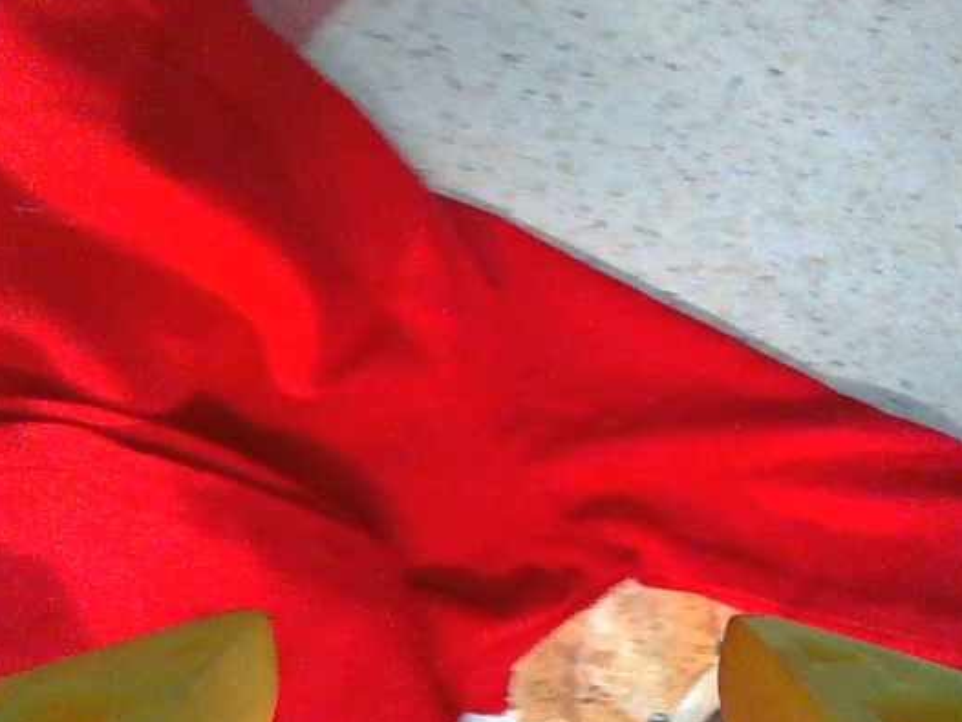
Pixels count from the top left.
[request] Is the gripper going to be short of the red t-shirt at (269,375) even after moving 14 cm in the direction it points? Reply YES or NO.
[reply] NO.
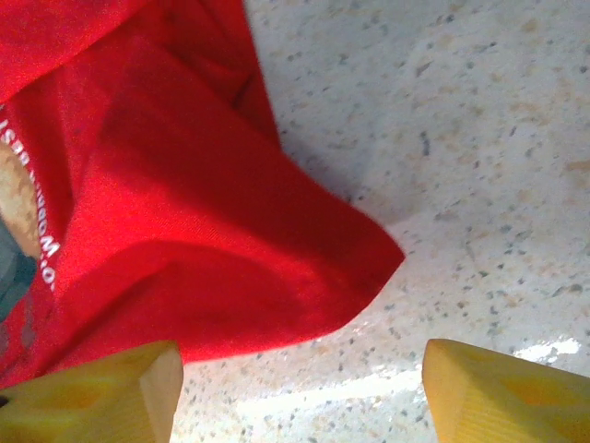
[request] Is the gripper going to be short of the red cloth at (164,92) even after moving 13 cm in the direction it points? Reply YES or NO.
[reply] NO.
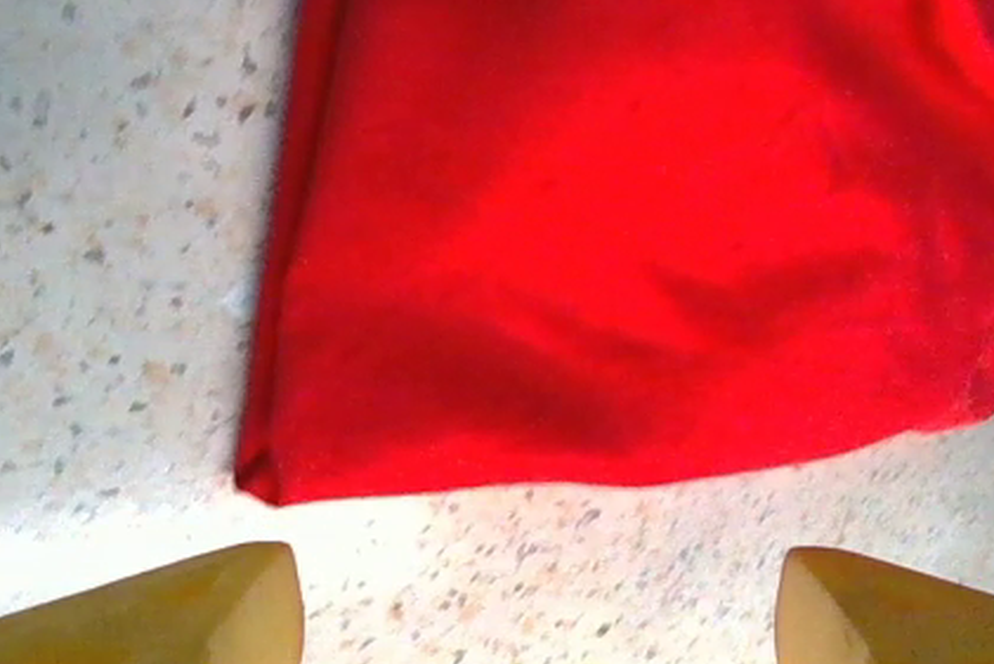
[request] Is the gripper going to be short of the red cloth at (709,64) even after moving 5 cm in the direction it points? Reply YES or NO.
[reply] YES.
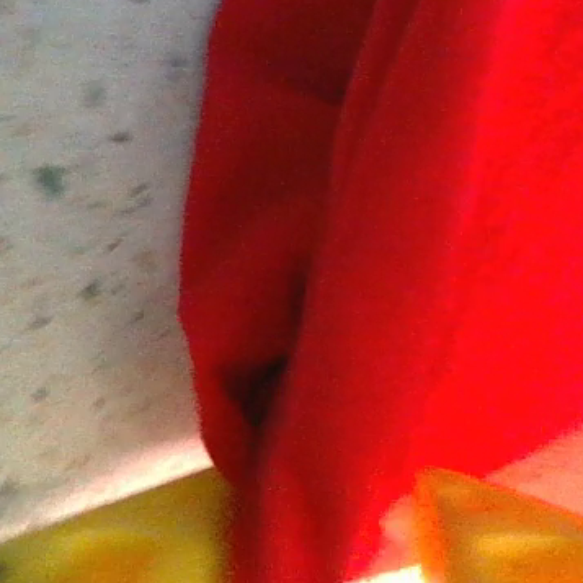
[request] Is the gripper going to be short of the red cloth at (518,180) even after moving 1 cm in the direction it points? Reply YES or NO.
[reply] YES.
